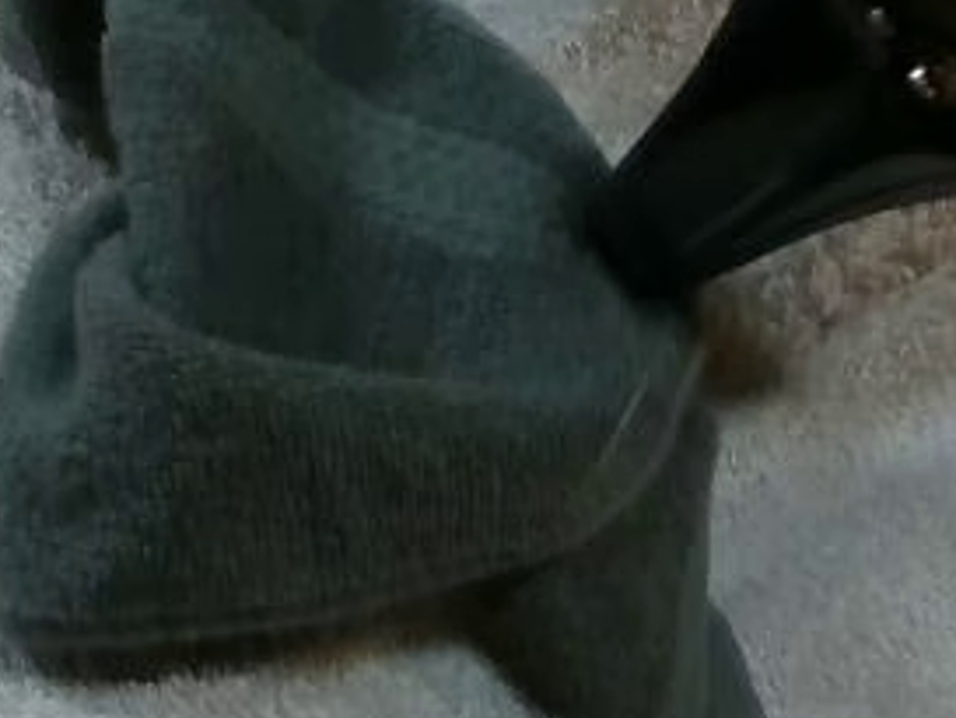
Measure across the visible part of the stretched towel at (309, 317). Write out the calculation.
Actual size ≈ 12.4 cm
Edge pixels: (15, 312), (687, 325)
Size in pixels = √((687 - 15)² + (325 - 312)²) = 672 px
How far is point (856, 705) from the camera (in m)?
0.409
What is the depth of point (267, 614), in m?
0.366
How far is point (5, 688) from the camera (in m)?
0.365
